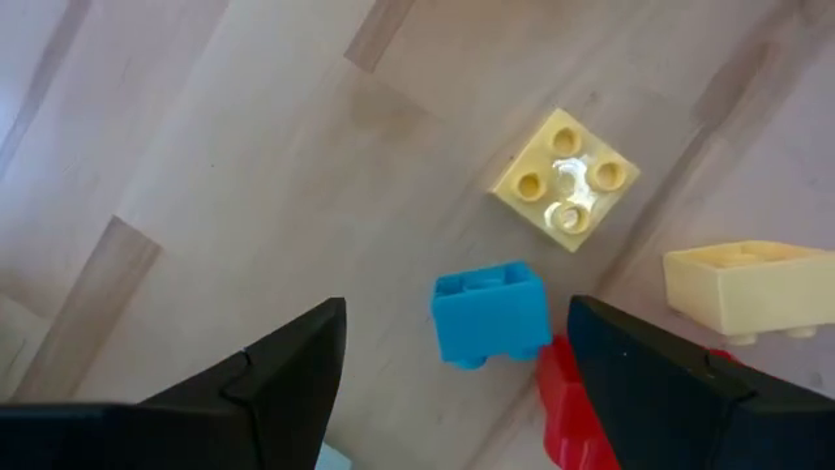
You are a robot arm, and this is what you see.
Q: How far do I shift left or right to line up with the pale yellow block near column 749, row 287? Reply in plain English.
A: Approximately 8.0 cm right.
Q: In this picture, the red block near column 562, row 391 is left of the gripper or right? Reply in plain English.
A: It's right for the red block near column 562, row 391.
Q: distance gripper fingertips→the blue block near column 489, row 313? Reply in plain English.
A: I estimate 1.4 cm.
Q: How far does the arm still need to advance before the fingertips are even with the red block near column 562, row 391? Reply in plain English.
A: Looks like 0.5 cm.
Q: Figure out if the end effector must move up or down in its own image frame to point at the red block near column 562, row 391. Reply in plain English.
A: Move the hand down.
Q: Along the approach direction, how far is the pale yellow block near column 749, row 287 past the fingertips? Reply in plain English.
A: Around 0.7 cm forward.
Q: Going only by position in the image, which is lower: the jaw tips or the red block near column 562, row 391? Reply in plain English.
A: The red block near column 562, row 391 is lower in the image.
